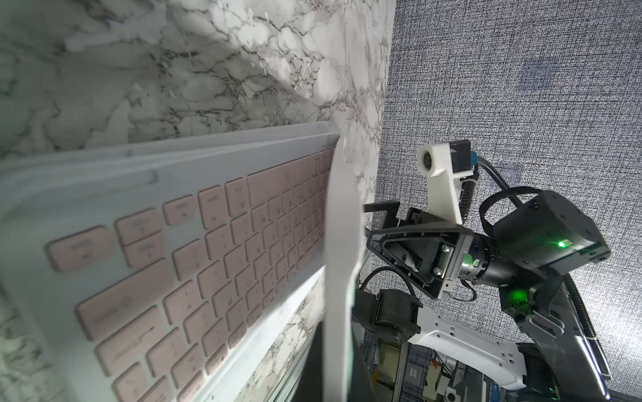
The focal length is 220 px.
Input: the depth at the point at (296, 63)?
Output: About 21.5 cm.
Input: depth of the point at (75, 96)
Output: About 8.5 cm.
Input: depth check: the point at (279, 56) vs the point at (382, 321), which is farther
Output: The point at (382, 321).
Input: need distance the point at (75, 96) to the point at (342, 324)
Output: About 12.7 cm.
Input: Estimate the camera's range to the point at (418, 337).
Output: About 39.7 cm.
